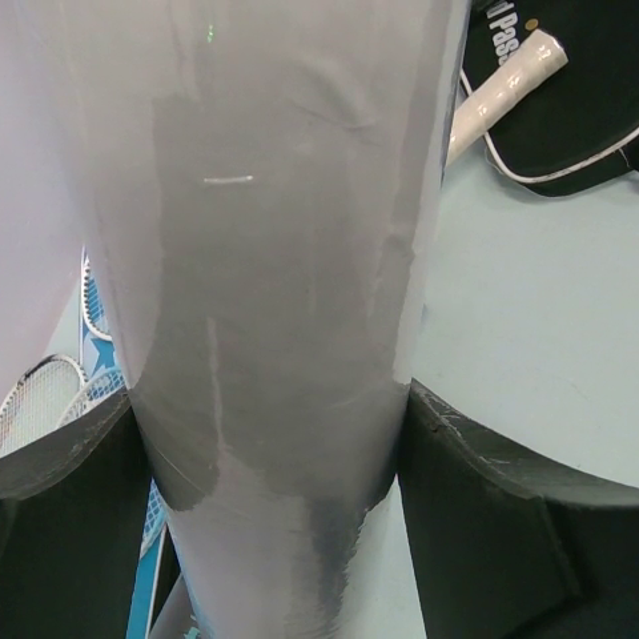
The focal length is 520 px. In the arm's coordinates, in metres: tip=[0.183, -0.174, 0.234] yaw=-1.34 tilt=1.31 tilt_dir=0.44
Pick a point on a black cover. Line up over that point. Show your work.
Black cover: at (581, 113)
Where the gripper would land: (511, 451)
Offset right in the image ≈ 0.078 m
Offset up in the image ≈ 0.196 m
Image right, in the arm's axes = (cos(yaw), sin(yaw)) = (cos(-1.34), sin(-1.34)) = (0.229, -0.973)
Image up, in the arm's axes = (-sin(yaw), cos(yaw)) = (0.973, 0.229)
Move = offset right * image right + offset up * image up = 0.078 * (0.229, -0.973) + 0.196 * (0.973, 0.229) = (0.209, -0.031) m
Target = tip + move = (0.183, -0.174) + (0.209, -0.031) = (0.392, -0.205) m
Distance to move = sqrt(0.209^2 + (-0.031)^2) = 0.211 m
Lined up already (within 0.02 m)? 0.211 >= 0.02, so no
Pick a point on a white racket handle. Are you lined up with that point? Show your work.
White racket handle: at (539, 56)
Where the gripper would land: (511, 451)
Offset right in the image ≈ 0.065 m
Offset up in the image ≈ 0.238 m
Image right, in the arm's axes = (cos(yaw), sin(yaw)) = (cos(-1.34), sin(-1.34)) = (0.229, -0.973)
Image up, in the arm's axes = (-sin(yaw), cos(yaw)) = (0.973, 0.229)
Move = offset right * image right + offset up * image up = 0.065 * (0.229, -0.973) + 0.238 * (0.973, 0.229) = (0.246, -0.009) m
Target = tip + move = (0.183, -0.174) + (0.246, -0.009) = (0.429, -0.183) m
Distance to move = sqrt(0.246^2 + (-0.009)^2) = 0.246 m
Lined up (within 0.02 m)? 0.246 >= 0.02, so no
